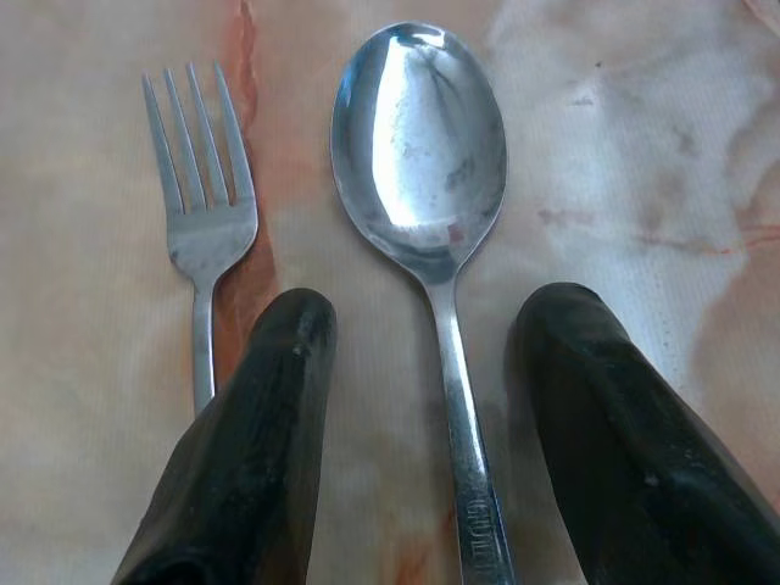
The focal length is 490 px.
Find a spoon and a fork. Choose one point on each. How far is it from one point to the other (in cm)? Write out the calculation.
Spoon: at (418, 143), depth ~ 11.5 cm
Fork: at (210, 237), depth ~ 11.7 cm
Gap across the image ~ 5.5 cm
Depth gap = 11.7 - 11.5 = 0.2 cm
Straight-line distance = sqrt(gap across the image**2 + depth gap**2) = sqrt(5.5**2 + 0.2**2) = 5.5 cm
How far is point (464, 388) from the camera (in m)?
0.101
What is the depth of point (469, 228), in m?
0.113
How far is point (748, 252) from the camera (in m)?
0.106
